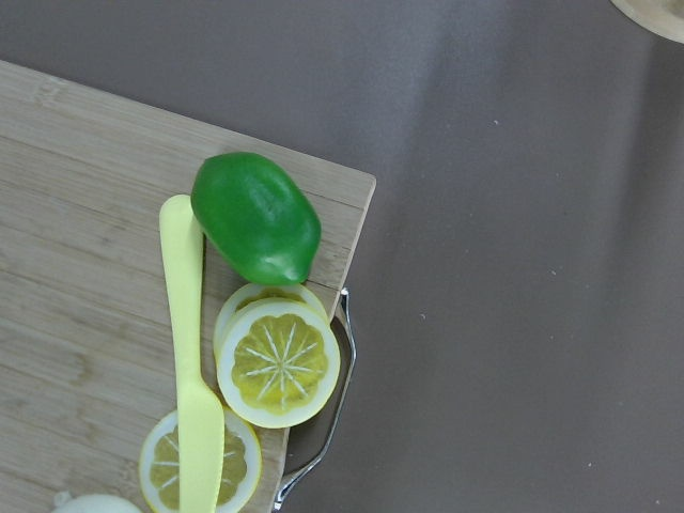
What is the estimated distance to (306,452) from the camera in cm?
25.8

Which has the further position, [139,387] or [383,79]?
[383,79]

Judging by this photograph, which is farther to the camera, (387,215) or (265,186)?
(387,215)

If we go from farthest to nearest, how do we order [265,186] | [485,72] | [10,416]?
[485,72], [10,416], [265,186]

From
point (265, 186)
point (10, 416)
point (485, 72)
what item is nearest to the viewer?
point (265, 186)

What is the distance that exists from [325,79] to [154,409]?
0.204 meters

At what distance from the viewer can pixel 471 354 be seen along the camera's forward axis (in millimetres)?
268

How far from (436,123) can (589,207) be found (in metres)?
0.099

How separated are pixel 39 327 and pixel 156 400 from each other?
0.073m

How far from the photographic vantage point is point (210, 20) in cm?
29.4

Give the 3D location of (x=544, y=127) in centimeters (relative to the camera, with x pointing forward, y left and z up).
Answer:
(28.6, -11.6, 7.4)

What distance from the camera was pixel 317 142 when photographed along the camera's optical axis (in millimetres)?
284

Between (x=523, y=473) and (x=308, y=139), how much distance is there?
0.216 metres

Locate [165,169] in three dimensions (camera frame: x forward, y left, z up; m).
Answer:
(0.268, 0.097, 0.046)

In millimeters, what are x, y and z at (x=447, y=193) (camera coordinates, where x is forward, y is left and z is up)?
(280, -59, 35)

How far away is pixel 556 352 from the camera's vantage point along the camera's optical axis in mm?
268

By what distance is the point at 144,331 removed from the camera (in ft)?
0.835

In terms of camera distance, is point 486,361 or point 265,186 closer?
point 265,186

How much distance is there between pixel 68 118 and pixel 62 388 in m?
0.145

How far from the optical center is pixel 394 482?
25.8 cm

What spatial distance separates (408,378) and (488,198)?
110mm

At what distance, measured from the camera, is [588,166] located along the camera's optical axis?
0.928 ft

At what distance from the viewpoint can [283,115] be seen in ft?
0.939
